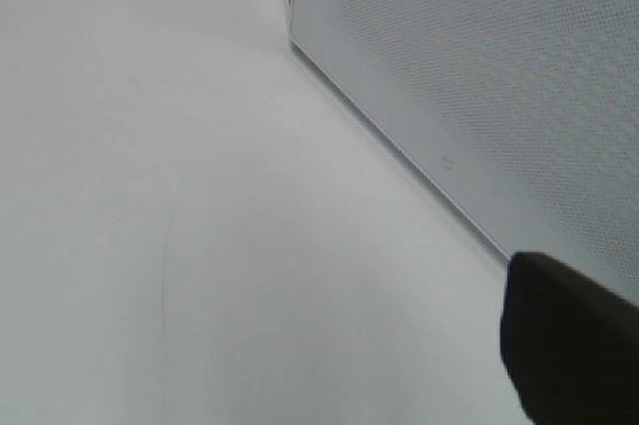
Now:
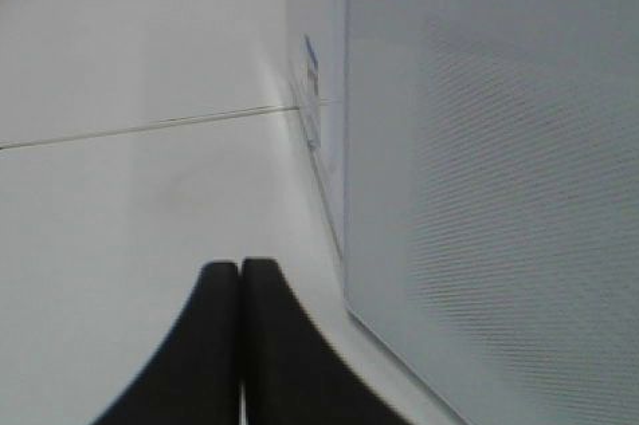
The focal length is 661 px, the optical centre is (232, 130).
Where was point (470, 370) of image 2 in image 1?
[358, 70]
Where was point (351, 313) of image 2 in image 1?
[292, 43]
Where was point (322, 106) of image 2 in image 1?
out of view
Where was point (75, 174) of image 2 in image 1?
out of view
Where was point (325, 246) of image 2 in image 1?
[281, 6]
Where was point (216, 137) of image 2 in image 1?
out of view
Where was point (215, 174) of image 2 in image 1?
out of view
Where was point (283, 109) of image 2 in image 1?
out of view
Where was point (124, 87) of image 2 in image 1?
out of view
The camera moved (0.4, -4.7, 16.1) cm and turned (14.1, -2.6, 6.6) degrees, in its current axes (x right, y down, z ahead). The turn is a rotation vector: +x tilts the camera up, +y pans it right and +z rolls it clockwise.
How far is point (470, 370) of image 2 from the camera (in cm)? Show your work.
In image 1: (358, 70)
Lens distortion: small
Corrected for the turn = (358, 70) rotated by (-14.1, 2.6, -6.6) degrees = (392, 217)
Shift in y = 217 − 370 = -153 px
Pixels from centre = 217 − 130 = 87 px
Depth = (focal length × move down − pixels from centre × move ahead) ÷ shift = (661 × (-4.7) − 87 × 16.1) ÷ (-153) = (-3106.7 − 1400.7) ÷ (-153) = -4507.4 ÷ (-153) = 29.5 cm
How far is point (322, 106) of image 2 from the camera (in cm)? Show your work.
In image 1: out of view, so can't triangulate
Estimated depth ≈ 38.1 cm
